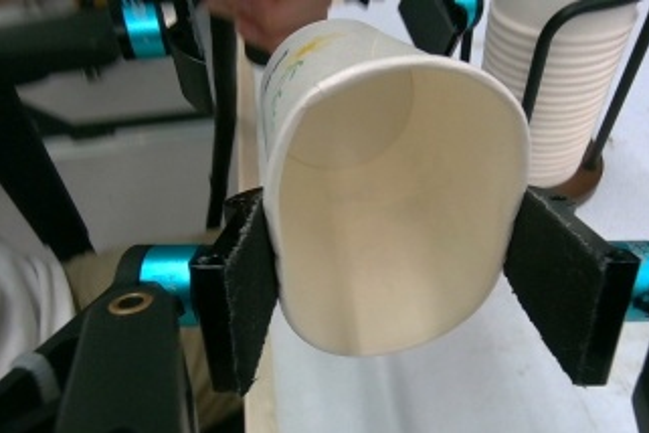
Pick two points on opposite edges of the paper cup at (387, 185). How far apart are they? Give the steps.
Physical size ≈ 5.8 cm
Edges: (265, 191), (523, 180)
Size in the image = √((523 − 265)² + (191 − 180)²) = 258 px
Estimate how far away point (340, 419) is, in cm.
20.7
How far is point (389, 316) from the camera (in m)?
0.123
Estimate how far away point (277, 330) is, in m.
0.240
